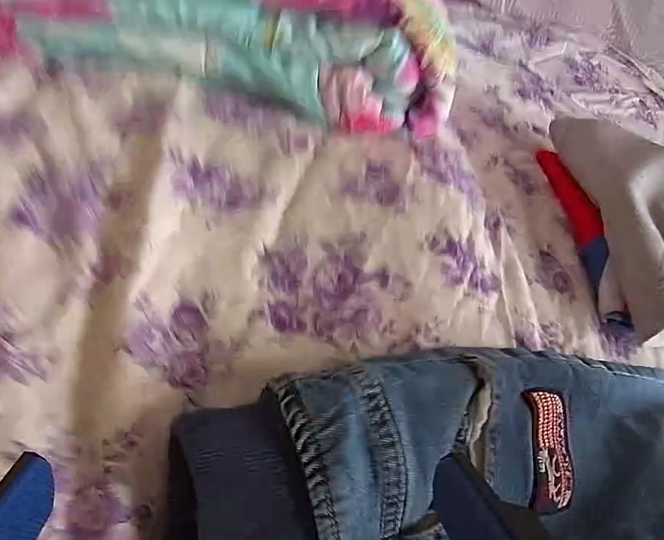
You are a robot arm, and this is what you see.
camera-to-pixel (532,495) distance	0.177 meters.
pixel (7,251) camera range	0.188 meters.
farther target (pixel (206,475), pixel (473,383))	Pixel (473,383).
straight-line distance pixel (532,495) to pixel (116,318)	0.201 meters.
